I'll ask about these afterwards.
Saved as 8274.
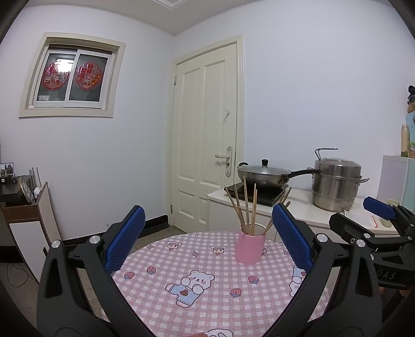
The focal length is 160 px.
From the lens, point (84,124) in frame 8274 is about 111 cm away.
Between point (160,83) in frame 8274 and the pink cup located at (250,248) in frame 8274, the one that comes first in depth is the pink cup located at (250,248) in frame 8274.
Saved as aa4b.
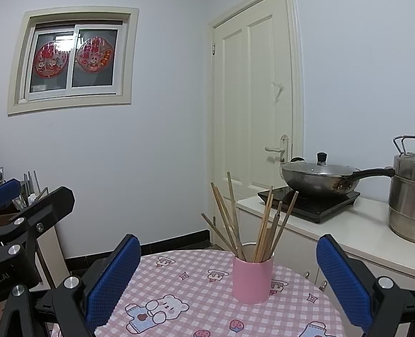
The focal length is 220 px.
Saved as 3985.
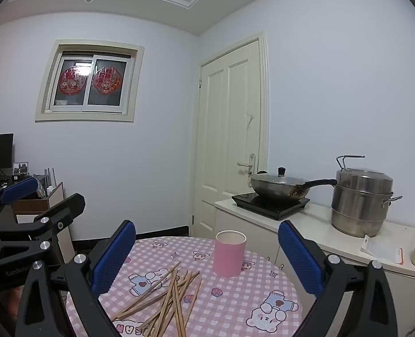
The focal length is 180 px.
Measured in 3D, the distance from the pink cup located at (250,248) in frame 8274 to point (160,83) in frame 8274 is 187 cm.
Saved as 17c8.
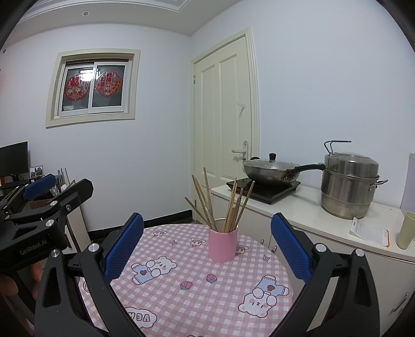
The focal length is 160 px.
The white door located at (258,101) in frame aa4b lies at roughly 137 cm from the camera.
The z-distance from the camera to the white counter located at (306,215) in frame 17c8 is 51 cm.
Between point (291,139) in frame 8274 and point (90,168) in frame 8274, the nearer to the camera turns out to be point (291,139) in frame 8274.
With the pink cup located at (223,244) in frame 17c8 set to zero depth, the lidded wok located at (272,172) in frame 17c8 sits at 30 cm.
